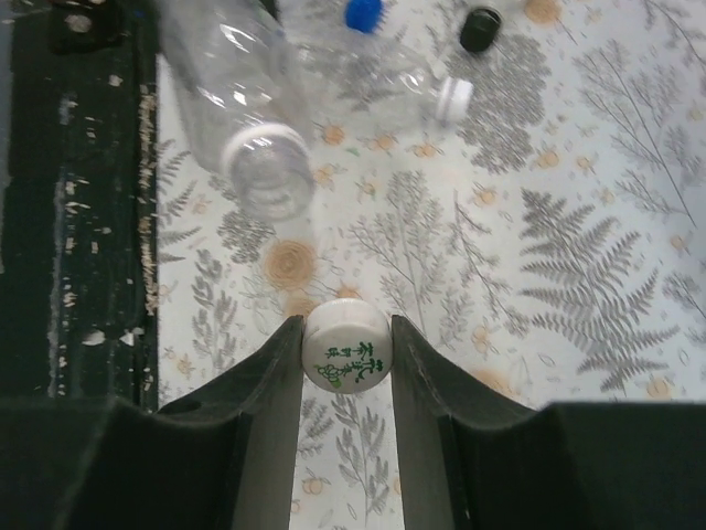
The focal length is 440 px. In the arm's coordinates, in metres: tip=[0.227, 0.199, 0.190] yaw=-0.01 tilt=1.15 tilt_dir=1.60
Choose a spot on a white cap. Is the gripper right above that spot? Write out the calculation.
White cap: pixel (346, 347)
Spot straight below the gripper: (349, 325)
Gap right in the image ≈ 0.000 m
Gap up in the image ≈ -0.008 m
Image right, in the arm's axes = (cos(yaw), sin(yaw)) = (cos(-0.01), sin(-0.01)) = (1.000, -0.010)
Image up, in the arm's axes = (-sin(yaw), cos(yaw)) = (0.010, 1.000)
Move = gap right × image right + gap up × image up = 0.000 × (1.000, -0.010) + (-0.008) × (0.010, 1.000) = (0.000, -0.008) m
Goal = tip + move = (0.227, 0.199) + (0.000, -0.008) = (0.227, 0.191) m
Length of the move = √(0.000² + (-0.008)²) = 0.008 m
Lined up (within 0.02 m)? 0.008 < 0.02, so yes
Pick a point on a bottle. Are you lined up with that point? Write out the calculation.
Bottle: pixel (371, 71)
Spot straight below the gripper: (349, 325)
Gap right in the image ≈ 0.001 m
Gap up in the image ≈ 0.245 m
Image right, in the arm's axes = (cos(yaw), sin(yaw)) = (cos(-0.01), sin(-0.01)) = (1.000, -0.010)
Image up, in the arm's axes = (-sin(yaw), cos(yaw)) = (0.010, 1.000)
Move = gap right × image right + gap up × image up = 0.001 × (1.000, -0.010) + 0.245 × (0.010, 1.000) = (0.003, 0.245) m
Goal = tip + move = (0.227, 0.199) + (0.003, 0.245) = (0.230, 0.444) m
Length of the move = √(0.003² + 0.245²) = 0.245 m
Lined up (within 0.02 m)? 0.245 ≥ 0.02, so no
